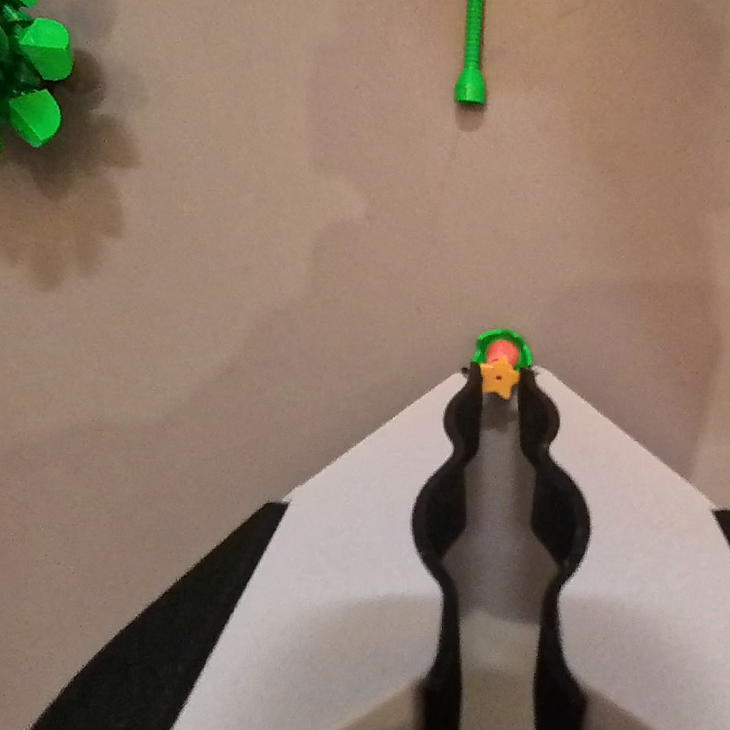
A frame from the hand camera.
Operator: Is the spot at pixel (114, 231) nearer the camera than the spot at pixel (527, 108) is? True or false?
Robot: false
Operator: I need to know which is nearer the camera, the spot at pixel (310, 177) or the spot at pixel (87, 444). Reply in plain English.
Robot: Of the spot at pixel (310, 177) and the spot at pixel (87, 444), the one in front from the camera's view is the spot at pixel (310, 177).
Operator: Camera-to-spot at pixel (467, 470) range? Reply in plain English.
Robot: From the viewpoint of this photo, the spot at pixel (467, 470) is 177 mm away.
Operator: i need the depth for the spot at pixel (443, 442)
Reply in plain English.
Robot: The spot at pixel (443, 442) sits 106 mm from the camera.
